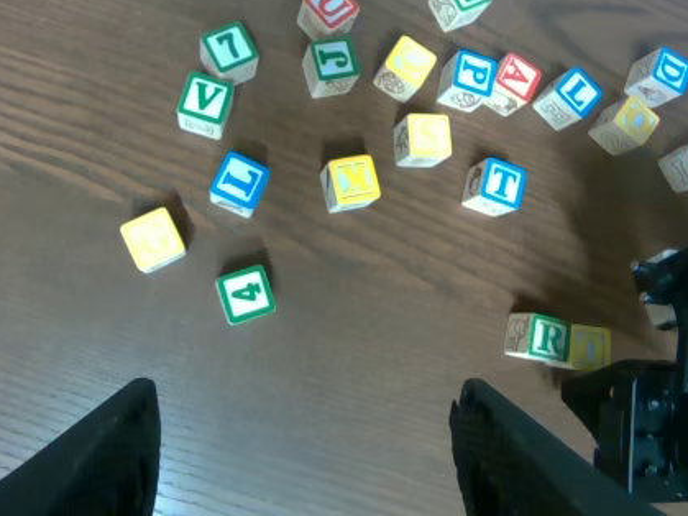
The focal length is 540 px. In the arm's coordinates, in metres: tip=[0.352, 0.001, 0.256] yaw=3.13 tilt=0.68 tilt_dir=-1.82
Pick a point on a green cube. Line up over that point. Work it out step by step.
Green cube: pixel (245, 293)
Spot straight below the gripper: (224, 350)
Error right in the image ≈ 0.010 m
Error up in the image ≈ 0.035 m
Image right, in the arm's axes = (cos(yaw), sin(yaw)) = (cos(3.13), sin(3.13)) = (-1.000, 0.012)
Image up, in the arm's axes = (-sin(yaw), cos(yaw)) = (-0.012, -1.000)
Move = error right × image right + error up × image up = 0.010 × (-1.000, 0.012) + 0.035 × (-0.012, -1.000) = (-0.010, -0.035) m
Target = tip + move = (0.352, 0.001) + (-0.010, -0.035) = (0.342, -0.034) m
Distance to move = √((-0.010)² + (-0.035)²) = 0.036 m
Lined up already (within 0.02 m)? 0.036 ≥ 0.02, so no
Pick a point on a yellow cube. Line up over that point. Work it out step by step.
Yellow cube: pixel (155, 244)
Spot straight below the gripper: (224, 350)
Error right in the image ≈ -0.046 m
Error up in the image ≈ 0.063 m
Image right, in the arm's axes = (cos(yaw), sin(yaw)) = (cos(3.13), sin(3.13)) = (-1.000, 0.012)
Image up, in the arm's axes = (-sin(yaw), cos(yaw)) = (-0.012, -1.000)
Move = error right × image right + error up × image up = -0.046 × (-1.000, 0.012) + 0.063 × (-0.012, -1.000) = (0.045, -0.064) m
Target = tip + move = (0.352, 0.001) + (0.045, -0.064) = (0.397, -0.063) m
Distance to move = √(0.045² + (-0.064)²) = 0.078 m
Lined up already (within 0.02 m)? 0.078 ≥ 0.02, so no
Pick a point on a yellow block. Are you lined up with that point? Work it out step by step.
Yellow block: pixel (409, 61)
Spot straight below the gripper: (224, 350)
Error right in the image ≈ 0.120 m
Error up in the image ≈ 0.197 m
Image right, in the arm's axes = (cos(yaw), sin(yaw)) = (cos(3.13), sin(3.13)) = (-1.000, 0.012)
Image up, in the arm's axes = (-sin(yaw), cos(yaw)) = (-0.012, -1.000)
Move = error right × image right + error up × image up = 0.120 × (-1.000, 0.012) + 0.197 × (-0.012, -1.000) = (-0.122, -0.196) m
Target = tip + move = (0.352, 0.001) + (-0.122, -0.196) = (0.230, -0.195) m
Distance to move = √((-0.122)² + (-0.196)²) = 0.231 m
Lined up (within 0.02 m)? 0.231 ≥ 0.02, so no
